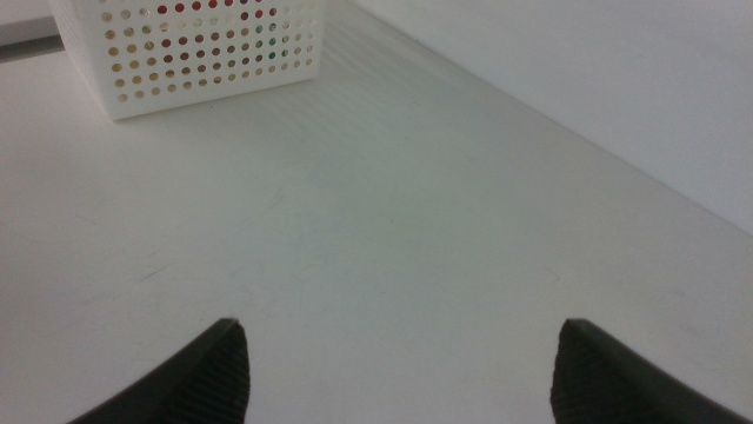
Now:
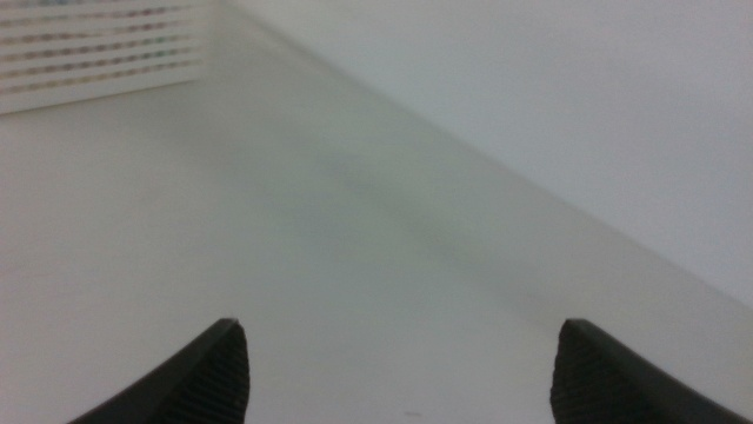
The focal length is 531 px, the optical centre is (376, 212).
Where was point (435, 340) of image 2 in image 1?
hidden
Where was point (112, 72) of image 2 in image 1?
[230, 74]
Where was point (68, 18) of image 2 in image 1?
[192, 23]
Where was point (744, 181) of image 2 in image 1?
out of view
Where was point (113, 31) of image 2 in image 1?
[232, 34]
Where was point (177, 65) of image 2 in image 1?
[289, 65]
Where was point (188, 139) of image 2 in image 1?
[301, 141]
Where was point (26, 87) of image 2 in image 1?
[153, 92]
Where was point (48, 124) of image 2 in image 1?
[173, 127]
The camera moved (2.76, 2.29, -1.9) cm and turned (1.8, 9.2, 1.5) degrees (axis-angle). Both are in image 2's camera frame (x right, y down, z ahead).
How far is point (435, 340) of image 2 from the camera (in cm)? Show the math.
Match in image 1: hidden, so can't triangulate
Estimated depth ~ 42.5 cm
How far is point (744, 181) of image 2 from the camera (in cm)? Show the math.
Match in image 1: out of view, so can't triangulate
Estimated depth ~ 50.4 cm
